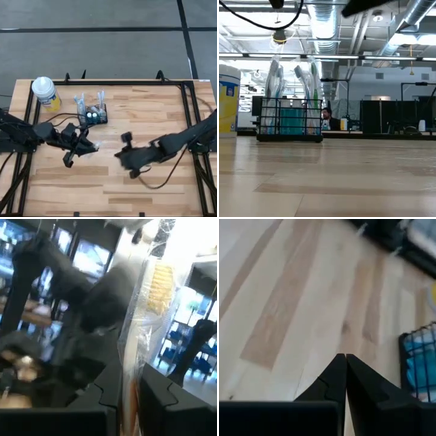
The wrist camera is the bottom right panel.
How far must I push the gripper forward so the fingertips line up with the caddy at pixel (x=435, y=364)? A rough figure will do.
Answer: 18cm
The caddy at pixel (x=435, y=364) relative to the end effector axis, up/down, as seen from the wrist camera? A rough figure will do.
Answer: 11cm down
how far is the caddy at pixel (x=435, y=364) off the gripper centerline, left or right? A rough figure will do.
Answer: 16cm right
